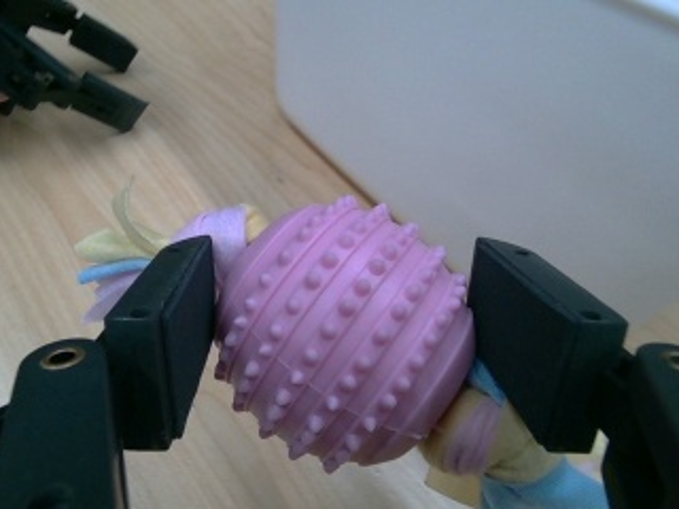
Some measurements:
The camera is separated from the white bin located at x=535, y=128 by 6.2 inches.
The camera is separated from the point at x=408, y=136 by 8.3 inches.
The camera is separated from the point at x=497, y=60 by 6.1 inches.
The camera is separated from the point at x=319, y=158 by 11.5 inches.
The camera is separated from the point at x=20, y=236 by 9.1 inches.
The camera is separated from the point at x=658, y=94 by 5.0 inches.
